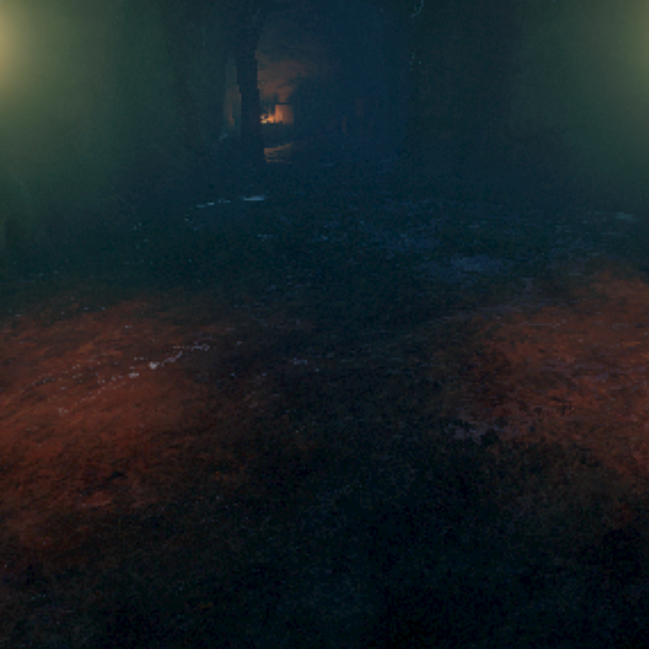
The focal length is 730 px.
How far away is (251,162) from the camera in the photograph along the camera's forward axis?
2062cm

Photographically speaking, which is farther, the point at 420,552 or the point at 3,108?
the point at 3,108

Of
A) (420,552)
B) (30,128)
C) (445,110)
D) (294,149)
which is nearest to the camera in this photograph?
(420,552)

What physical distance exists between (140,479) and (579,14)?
12353mm

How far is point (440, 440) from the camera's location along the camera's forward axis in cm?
697

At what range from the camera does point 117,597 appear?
18.4 ft

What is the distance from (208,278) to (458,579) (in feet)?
23.6

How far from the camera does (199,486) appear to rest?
22.1 feet

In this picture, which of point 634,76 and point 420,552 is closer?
point 420,552

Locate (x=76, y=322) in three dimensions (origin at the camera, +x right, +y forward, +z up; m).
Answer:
(-3.27, 10.26, 0.08)

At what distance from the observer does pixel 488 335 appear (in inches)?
346

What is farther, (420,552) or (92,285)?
(92,285)

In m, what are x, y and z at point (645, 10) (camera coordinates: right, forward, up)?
(6.44, 13.44, 6.30)

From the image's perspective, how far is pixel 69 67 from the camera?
13361 millimetres

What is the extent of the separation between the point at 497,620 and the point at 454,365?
3535mm

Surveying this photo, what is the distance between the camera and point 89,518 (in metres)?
6.46

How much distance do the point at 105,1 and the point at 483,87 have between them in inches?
306

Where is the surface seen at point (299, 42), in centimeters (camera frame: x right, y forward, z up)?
(-81, 2380, 948)

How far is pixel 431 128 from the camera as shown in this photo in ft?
50.1

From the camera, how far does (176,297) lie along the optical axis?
10839 mm

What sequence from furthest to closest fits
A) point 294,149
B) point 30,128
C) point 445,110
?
point 294,149 → point 445,110 → point 30,128

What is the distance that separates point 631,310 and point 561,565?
5160mm

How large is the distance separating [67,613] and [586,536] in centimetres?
381
